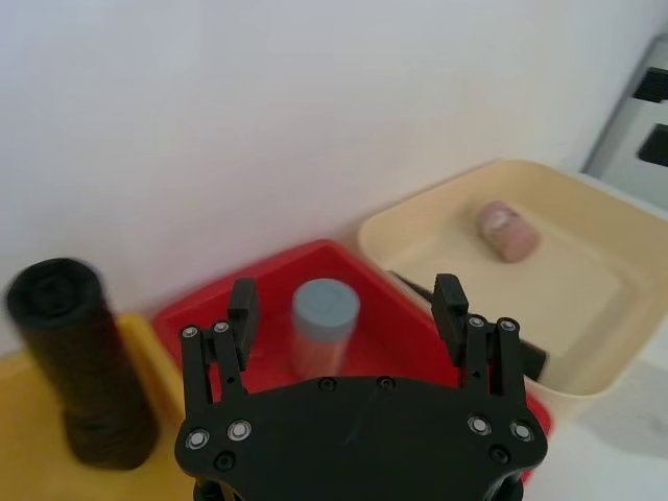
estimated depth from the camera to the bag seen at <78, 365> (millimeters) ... 202
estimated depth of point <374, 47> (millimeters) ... 330
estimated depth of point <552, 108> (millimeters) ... 618
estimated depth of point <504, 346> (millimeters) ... 145
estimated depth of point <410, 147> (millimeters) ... 441
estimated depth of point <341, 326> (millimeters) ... 309
